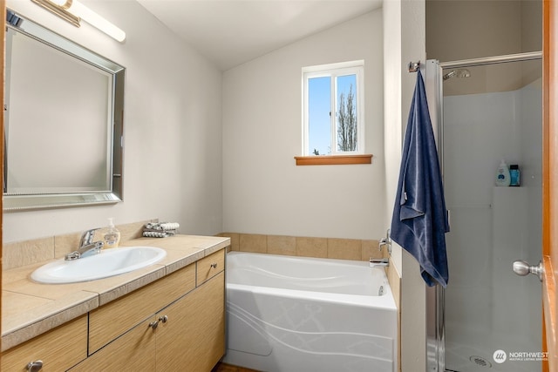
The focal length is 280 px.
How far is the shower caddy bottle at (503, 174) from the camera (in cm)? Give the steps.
Opposite edges: (502, 160), (502, 186)
Real size ≈ 17.1 cm
Apparent size = 186 − 160 = 26 px
Distance from the camera = focal length × real size / apparent size = 280 × 17.1 / 26 = 184.2 cm
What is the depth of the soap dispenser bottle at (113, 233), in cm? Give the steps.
Opposite edges: (112, 217), (112, 248)
Real size ≈ 16.3 cm
Apparent size = 248 − 217 = 31 px
Distance from the camera = focal length × real size / apparent size = 280 × 16.3 / 31 = 147.2 cm
